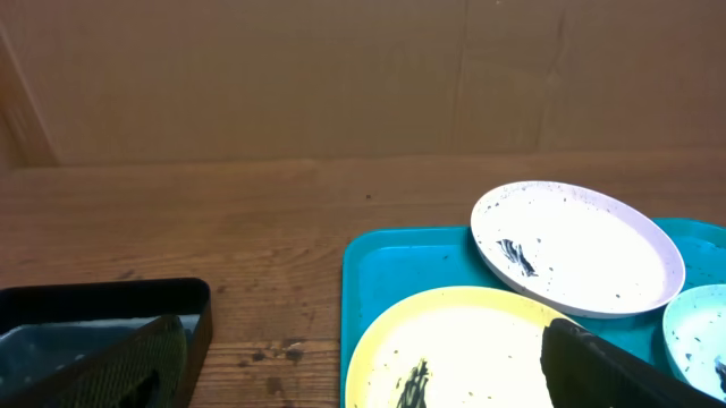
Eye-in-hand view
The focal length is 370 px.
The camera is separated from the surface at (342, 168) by 57.9 cm.
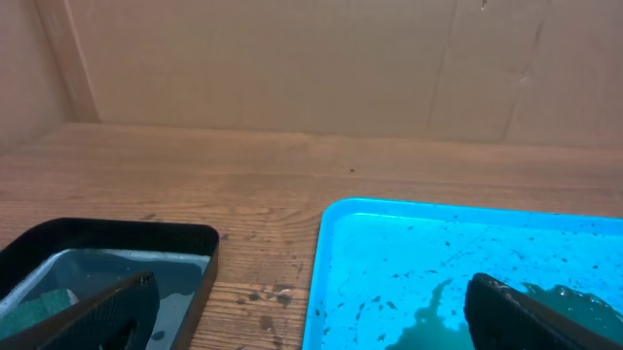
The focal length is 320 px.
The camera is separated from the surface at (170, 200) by 41.5 cm.
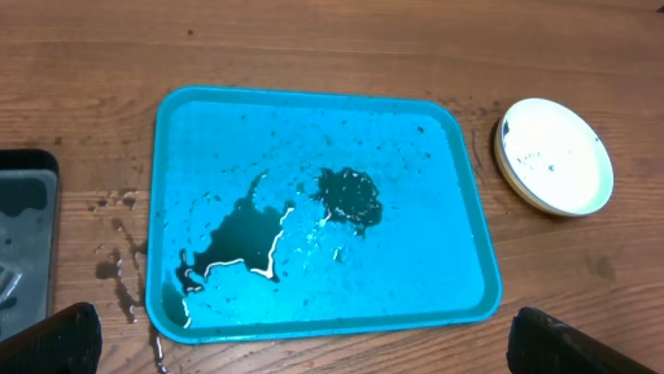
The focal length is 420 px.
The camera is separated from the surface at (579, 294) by 57.8 cm.
